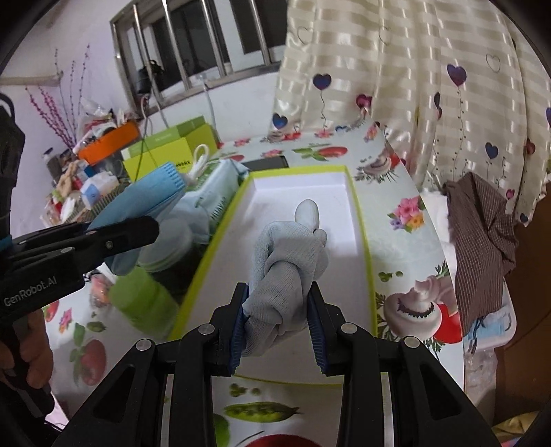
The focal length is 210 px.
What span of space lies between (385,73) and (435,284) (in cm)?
47.5

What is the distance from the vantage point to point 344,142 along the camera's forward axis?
1.480 feet

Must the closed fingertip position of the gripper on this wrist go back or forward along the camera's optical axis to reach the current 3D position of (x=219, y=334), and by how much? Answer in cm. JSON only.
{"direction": "back", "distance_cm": 5.4}

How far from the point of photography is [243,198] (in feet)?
0.97

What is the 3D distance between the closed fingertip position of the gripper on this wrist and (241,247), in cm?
12.9

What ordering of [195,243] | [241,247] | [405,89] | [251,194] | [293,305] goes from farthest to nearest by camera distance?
[405,89]
[251,194]
[241,247]
[195,243]
[293,305]

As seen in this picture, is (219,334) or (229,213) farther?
(229,213)

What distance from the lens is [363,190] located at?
0.29 m

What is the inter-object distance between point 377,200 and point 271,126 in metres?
0.42

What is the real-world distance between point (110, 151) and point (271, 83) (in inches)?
23.48

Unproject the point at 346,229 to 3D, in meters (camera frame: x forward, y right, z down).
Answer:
(0.239, 0.084, -0.005)

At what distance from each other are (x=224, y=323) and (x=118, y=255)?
0.281 feet

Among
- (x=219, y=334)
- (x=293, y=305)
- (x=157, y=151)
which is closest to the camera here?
(x=219, y=334)

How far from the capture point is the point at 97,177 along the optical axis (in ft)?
1.78

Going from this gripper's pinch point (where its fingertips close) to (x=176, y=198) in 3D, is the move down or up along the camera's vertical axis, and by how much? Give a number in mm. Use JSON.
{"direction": "up", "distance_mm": 61}

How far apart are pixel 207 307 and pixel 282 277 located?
0.13 meters

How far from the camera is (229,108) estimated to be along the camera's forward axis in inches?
21.61

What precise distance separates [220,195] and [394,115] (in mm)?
487

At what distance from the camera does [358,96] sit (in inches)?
16.21

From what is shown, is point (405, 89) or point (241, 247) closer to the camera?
point (241, 247)

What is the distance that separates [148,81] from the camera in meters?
0.53

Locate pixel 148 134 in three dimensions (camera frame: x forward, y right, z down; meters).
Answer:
(0.657, -0.496, -0.392)

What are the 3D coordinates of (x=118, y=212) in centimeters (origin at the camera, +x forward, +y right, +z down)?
(10.8, -10.0, -1.4)

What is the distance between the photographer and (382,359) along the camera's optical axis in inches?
2.37

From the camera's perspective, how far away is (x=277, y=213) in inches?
11.36

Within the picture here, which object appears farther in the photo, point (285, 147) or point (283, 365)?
point (285, 147)

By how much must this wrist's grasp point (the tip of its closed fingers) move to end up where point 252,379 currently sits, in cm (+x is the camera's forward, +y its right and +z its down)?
(0.9, -1.9, 7.8)
